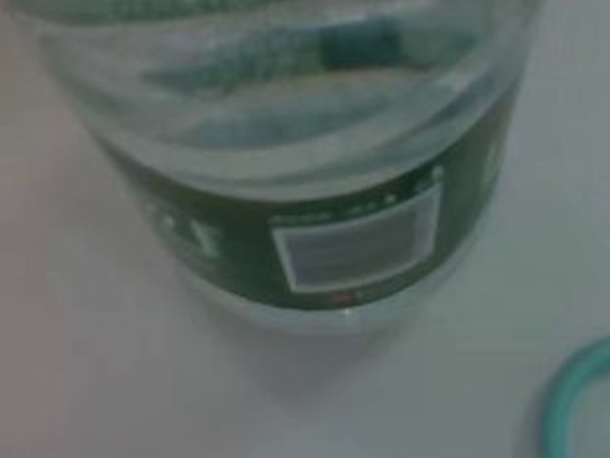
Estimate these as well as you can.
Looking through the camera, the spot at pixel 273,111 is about 11.9 cm away.
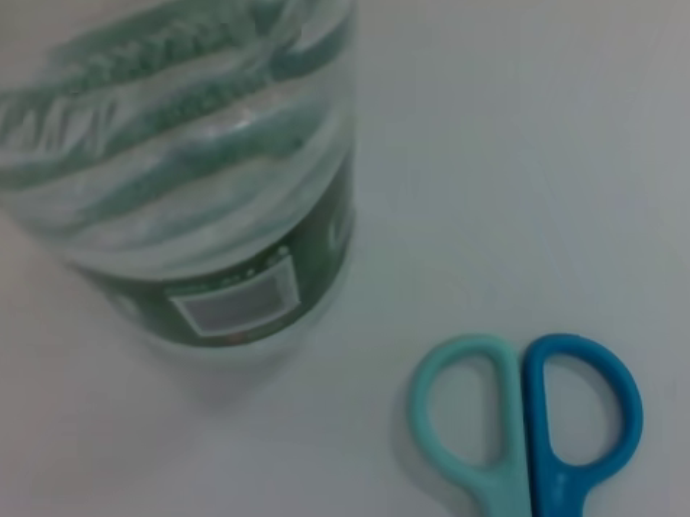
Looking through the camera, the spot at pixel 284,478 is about 20.6 cm away.
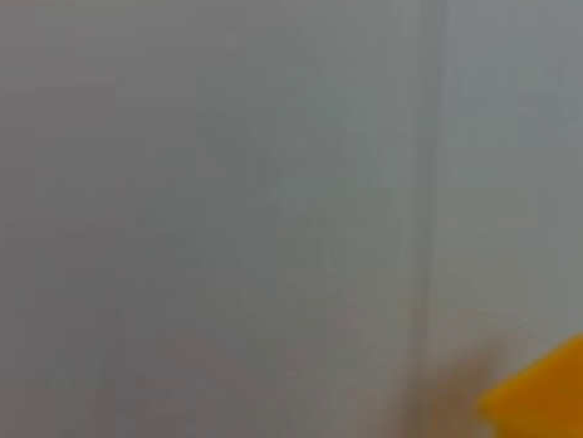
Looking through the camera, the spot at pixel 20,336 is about 25.9 cm away.
